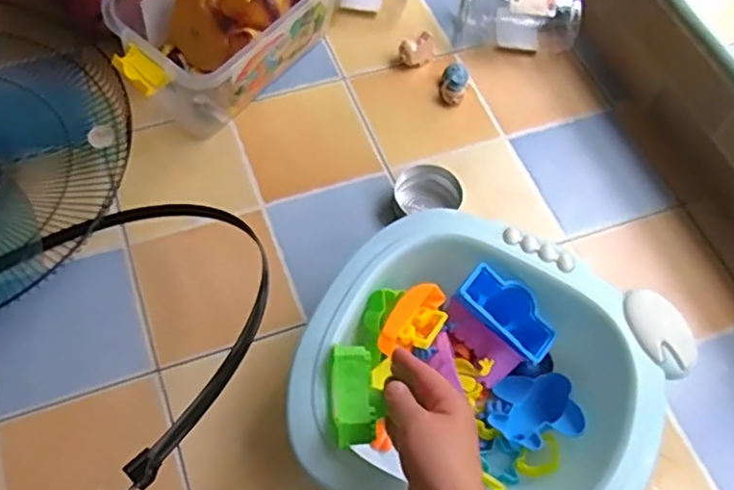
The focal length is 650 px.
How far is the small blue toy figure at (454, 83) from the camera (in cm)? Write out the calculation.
Endpoints: (461, 62), (445, 105)
Physical span ≈ 5.7 cm
Span in pixels = sqrt((461 - 445)^2 + (105 - 62)^2) = 46 px
Distance = focal length * physical span / span in pixels = 650 * 5.7 / 46 = 80.5 cm
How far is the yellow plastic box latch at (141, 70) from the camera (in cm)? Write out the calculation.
Endpoints: (115, 54), (157, 91)
Physical span ≈ 5.8 cm
Span in pixels = sqrt((157 - 115)^2 + (91 - 54)^2) = 56 px
Distance = focal length * physical span / span in pixels = 650 * 5.8 / 56 = 67.3 cm
